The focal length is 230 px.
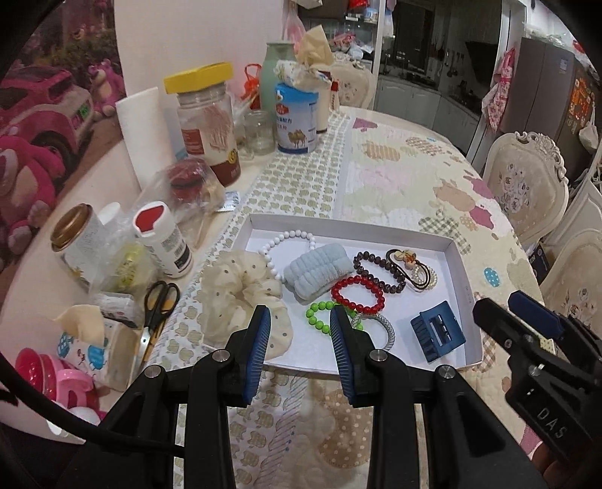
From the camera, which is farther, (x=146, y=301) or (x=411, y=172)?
(x=411, y=172)

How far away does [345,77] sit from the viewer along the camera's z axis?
1134 mm

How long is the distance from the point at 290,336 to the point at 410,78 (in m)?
3.819

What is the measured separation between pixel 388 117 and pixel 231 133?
0.720m

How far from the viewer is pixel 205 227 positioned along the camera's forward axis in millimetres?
373

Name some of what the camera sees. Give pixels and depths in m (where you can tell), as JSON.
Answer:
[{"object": "grey mesh bangle", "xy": [390, 331]}, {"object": "blue tin", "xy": [297, 117], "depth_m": 0.460}, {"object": "white bead bracelet", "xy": [290, 235]}, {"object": "brown bead bracelet", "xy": [388, 284]}, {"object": "ornamented hair tie", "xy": [408, 260]}, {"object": "shallow white tray", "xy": [462, 290], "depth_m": 0.281}]

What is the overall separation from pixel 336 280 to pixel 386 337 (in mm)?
98

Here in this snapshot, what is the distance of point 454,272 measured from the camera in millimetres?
310

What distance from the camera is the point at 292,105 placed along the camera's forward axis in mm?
436

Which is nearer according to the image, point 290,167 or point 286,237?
point 286,237

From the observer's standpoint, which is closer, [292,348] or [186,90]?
[292,348]

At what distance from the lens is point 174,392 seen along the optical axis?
0.205ft

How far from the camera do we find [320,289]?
0.932 ft

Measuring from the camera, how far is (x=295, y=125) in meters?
0.476

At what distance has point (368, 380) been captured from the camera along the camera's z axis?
0.070m

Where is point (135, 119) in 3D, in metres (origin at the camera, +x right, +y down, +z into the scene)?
(-0.269, -0.216, 0.257)

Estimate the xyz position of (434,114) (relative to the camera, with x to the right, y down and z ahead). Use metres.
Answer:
(1.902, -1.963, 2.458)

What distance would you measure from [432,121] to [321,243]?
3.437 metres
